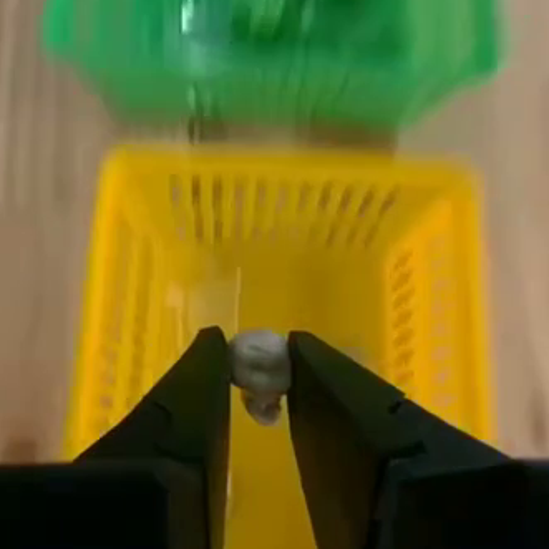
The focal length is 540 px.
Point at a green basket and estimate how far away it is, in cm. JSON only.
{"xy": [340, 43], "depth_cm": 23.0}
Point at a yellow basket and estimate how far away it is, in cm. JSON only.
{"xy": [281, 241], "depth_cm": 20.6}
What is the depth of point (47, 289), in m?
0.215
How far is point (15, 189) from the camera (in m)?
0.226
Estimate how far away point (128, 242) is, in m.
0.178
